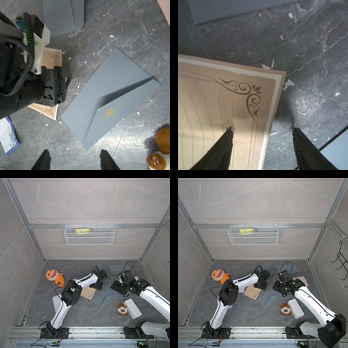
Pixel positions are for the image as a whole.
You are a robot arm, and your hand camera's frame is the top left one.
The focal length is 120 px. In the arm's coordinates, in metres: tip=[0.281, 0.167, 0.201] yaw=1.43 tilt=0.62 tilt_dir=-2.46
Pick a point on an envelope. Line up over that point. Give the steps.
Envelope: pixel (110, 92)
Where the gripper would land: (115, 109)
Gap right in the picture ~ -0.011 m
Gap up in the picture ~ 0.034 m
Picture right, in the arm's axes = (cos(yaw), sin(yaw)) = (cos(1.43), sin(1.43)) = (0.140, 0.990)
Picture up, in the arm's axes = (-sin(yaw), cos(yaw)) = (-0.990, 0.140)
Move = gap right * picture right + gap up * picture up = -0.011 * (0.140, 0.990) + 0.034 * (-0.990, 0.140) = (-0.035, -0.006) m
New position = tip + move = (0.281, 0.167) + (-0.035, -0.006) = (0.246, 0.161) m
Distance to move = sqrt((-0.035)**2 + (-0.006)**2) = 0.036 m
Lined up before the move (within 0.02 m)? 0.036 >= 0.02, so no
